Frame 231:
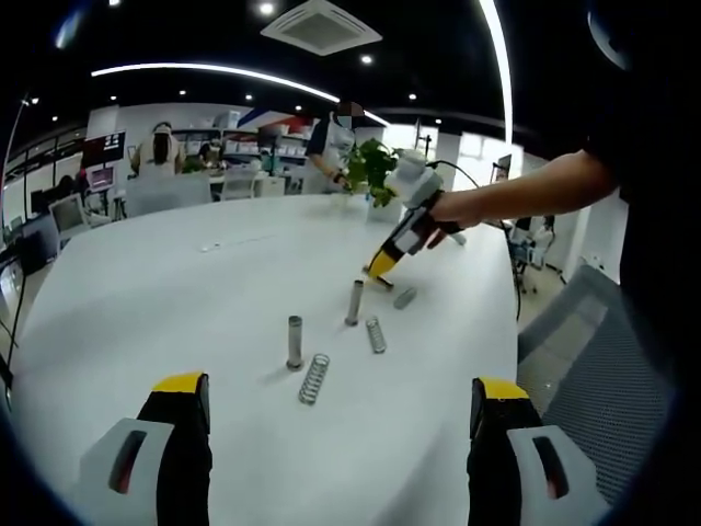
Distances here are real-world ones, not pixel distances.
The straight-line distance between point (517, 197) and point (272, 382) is 38 cm.
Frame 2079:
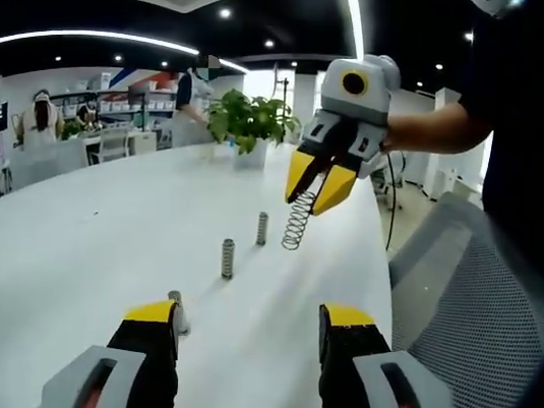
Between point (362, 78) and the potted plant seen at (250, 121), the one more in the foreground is point (362, 78).
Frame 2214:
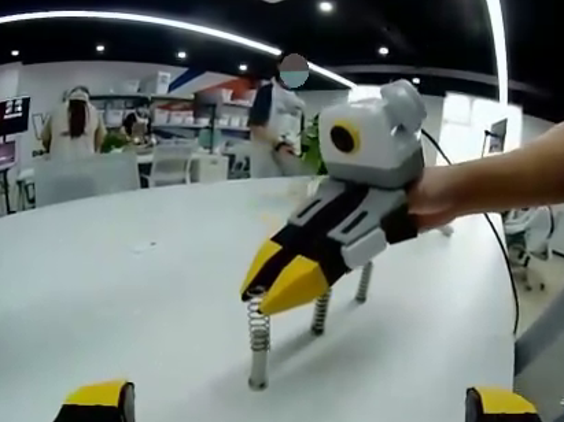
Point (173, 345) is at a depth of 25 cm.
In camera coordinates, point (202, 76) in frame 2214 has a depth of 488 cm.
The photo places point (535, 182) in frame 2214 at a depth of 20 cm.
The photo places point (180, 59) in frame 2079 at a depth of 426 cm.
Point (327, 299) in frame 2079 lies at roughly 25 cm from the camera.
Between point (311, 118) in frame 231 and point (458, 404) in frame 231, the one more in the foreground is point (458, 404) in frame 231.
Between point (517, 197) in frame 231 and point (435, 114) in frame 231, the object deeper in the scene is point (435, 114) in frame 231.
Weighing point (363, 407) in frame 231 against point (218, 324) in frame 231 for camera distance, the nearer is point (363, 407) in frame 231.
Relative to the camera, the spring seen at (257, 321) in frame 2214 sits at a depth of 19 cm.
